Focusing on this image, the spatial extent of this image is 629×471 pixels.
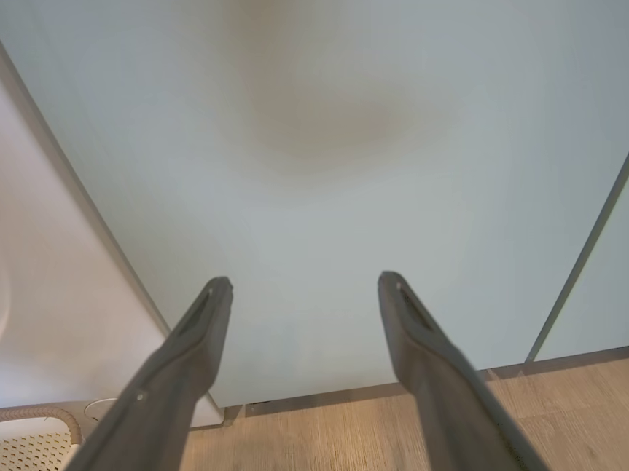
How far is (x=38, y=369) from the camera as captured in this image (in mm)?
369

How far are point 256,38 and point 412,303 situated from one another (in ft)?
0.577

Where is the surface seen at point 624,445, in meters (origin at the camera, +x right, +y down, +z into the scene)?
(0.412, 0.279, 0.463)

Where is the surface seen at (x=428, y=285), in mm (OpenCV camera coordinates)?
(111, 50, 355)

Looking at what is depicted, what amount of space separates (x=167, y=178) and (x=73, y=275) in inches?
5.14

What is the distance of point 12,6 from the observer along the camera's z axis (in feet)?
0.566

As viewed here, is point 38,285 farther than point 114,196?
Yes

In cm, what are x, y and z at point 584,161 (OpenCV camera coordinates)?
(21.2, -5.9, 28.5)

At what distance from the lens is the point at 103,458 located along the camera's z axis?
0.177ft

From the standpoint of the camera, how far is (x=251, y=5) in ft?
0.621

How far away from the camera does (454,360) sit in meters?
0.077

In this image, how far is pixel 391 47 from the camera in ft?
0.698

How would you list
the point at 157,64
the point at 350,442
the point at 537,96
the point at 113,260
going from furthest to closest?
the point at 350,442
the point at 113,260
the point at 537,96
the point at 157,64

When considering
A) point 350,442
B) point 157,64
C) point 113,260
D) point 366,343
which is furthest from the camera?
point 350,442

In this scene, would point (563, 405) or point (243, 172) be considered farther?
point (563, 405)

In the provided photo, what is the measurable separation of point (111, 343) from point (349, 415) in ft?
1.139

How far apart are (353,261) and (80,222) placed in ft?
0.717

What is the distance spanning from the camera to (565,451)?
46.6cm

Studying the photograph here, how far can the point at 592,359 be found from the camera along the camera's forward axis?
559 mm

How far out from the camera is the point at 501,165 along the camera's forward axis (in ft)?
0.908

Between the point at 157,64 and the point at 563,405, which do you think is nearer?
the point at 157,64

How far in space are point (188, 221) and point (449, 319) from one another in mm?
295

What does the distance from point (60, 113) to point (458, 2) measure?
0.242 metres
